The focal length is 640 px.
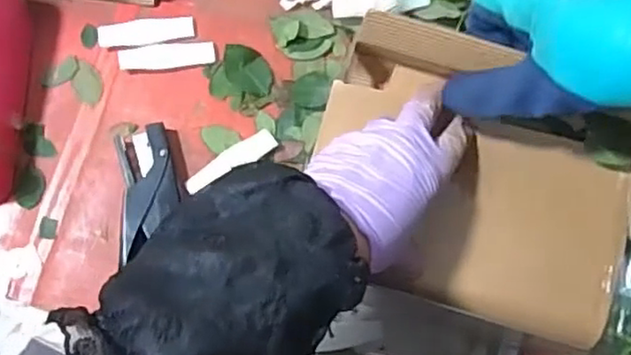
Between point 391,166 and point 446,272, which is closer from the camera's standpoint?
point 391,166

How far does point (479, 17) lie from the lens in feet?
1.33

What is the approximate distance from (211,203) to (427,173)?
5.11 inches

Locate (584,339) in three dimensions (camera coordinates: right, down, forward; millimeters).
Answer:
(169, 106, 439)

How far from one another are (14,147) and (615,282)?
486mm

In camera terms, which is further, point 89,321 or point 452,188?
point 452,188

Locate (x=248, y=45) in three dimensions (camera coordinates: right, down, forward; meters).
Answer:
(-0.067, -0.122, 0.614)

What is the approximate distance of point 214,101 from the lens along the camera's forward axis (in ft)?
1.97

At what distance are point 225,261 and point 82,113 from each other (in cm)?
35.7

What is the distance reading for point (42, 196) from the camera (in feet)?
1.86

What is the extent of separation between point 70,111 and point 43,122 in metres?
0.03

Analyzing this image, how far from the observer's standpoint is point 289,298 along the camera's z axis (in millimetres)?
293

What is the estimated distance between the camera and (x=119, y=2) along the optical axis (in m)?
0.61

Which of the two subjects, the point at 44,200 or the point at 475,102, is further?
the point at 44,200

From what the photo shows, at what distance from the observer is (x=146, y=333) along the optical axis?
10.80 inches

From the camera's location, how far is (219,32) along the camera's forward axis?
2.019ft

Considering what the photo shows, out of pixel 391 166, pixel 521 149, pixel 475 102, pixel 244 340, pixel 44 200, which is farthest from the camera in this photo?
pixel 44 200

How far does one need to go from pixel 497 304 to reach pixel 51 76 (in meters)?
0.44

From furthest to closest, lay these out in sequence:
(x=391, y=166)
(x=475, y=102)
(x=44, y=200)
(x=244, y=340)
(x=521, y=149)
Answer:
(x=44, y=200), (x=521, y=149), (x=475, y=102), (x=391, y=166), (x=244, y=340)

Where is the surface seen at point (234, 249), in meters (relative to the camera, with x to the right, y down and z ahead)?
(-0.039, 0.034, 0.299)

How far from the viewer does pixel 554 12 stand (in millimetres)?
369

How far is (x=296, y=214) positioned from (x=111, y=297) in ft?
0.33

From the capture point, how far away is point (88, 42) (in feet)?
1.98
